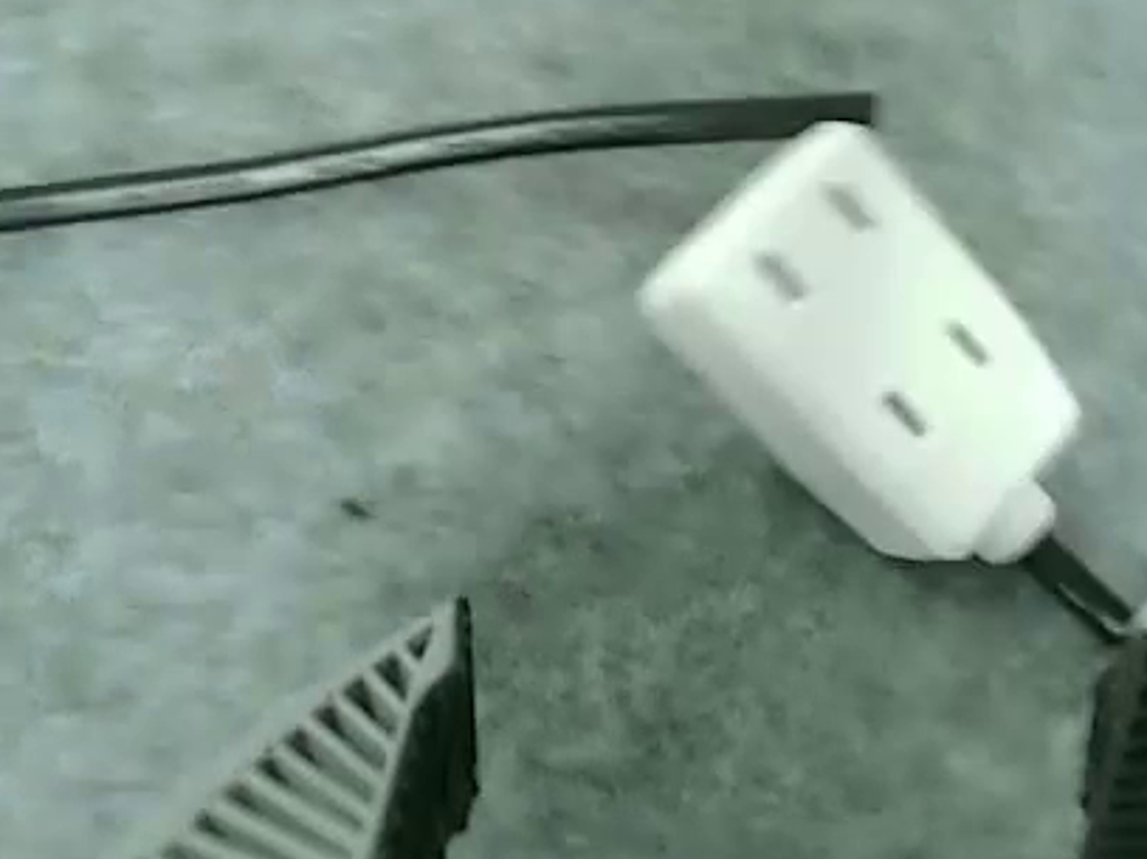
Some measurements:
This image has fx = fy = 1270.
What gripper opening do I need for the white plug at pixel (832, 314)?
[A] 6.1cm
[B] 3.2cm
[B] 3.2cm
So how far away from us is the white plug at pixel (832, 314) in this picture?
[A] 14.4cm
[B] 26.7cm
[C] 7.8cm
[A] 14.4cm
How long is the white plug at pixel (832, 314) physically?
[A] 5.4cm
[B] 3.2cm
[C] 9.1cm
[A] 5.4cm
